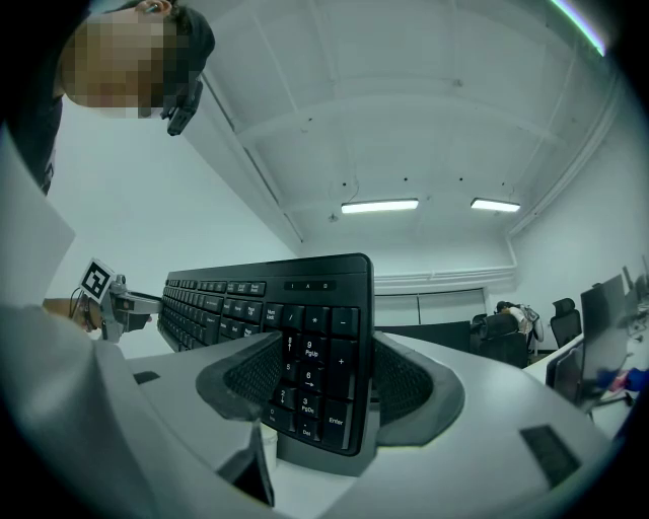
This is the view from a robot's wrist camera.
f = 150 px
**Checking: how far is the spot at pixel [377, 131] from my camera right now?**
168.7 centimeters.

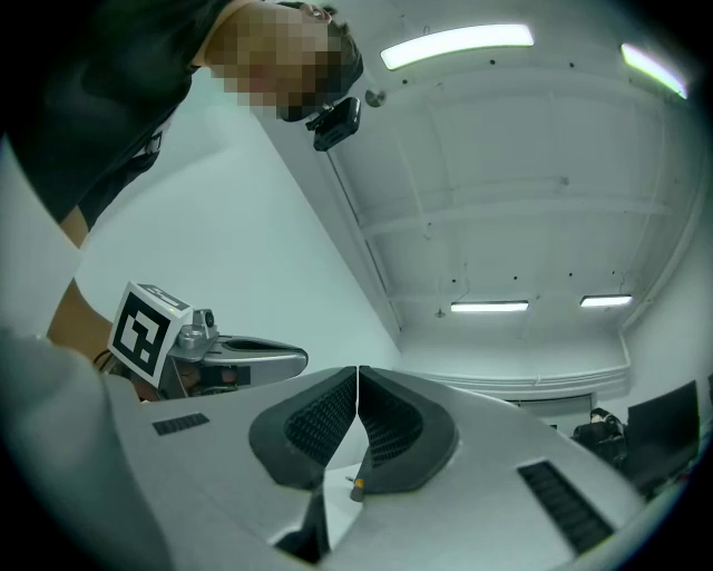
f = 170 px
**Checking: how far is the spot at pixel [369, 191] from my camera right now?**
224.3 centimeters.

